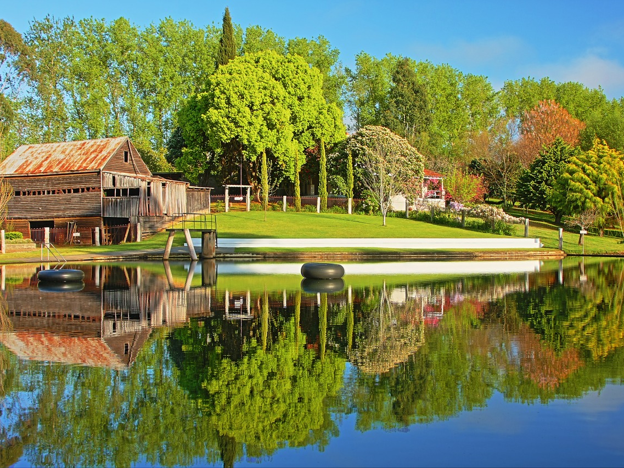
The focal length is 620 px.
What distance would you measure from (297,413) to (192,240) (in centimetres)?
3172

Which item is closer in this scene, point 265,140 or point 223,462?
point 223,462

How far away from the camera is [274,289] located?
20.5 m

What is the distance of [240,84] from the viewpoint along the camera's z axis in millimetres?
54823

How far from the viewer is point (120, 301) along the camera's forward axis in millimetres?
17774

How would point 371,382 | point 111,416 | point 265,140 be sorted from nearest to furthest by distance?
point 111,416 → point 371,382 → point 265,140

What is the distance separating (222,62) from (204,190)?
13.7 meters

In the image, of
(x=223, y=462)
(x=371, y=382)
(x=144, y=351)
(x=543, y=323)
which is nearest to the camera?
(x=223, y=462)

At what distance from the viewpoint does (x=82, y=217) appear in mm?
45892

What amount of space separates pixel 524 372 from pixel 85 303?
41.1ft

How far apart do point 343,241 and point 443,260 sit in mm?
6910

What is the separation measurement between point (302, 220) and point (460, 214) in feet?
45.1

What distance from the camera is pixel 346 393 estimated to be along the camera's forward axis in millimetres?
8814

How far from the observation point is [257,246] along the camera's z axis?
126ft

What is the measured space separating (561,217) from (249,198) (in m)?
29.5

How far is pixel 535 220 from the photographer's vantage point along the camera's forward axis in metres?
57.6

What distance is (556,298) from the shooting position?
742 inches

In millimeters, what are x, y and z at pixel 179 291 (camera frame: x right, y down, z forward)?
(-4293, 1863, 20163)

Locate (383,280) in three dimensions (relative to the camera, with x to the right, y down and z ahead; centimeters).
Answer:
(275, 178, 2391)

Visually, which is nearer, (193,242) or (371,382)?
(371,382)

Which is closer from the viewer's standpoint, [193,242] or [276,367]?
[276,367]

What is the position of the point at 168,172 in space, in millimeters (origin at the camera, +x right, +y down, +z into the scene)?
(-15975, -6893, 69318)

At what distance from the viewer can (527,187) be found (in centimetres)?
5925
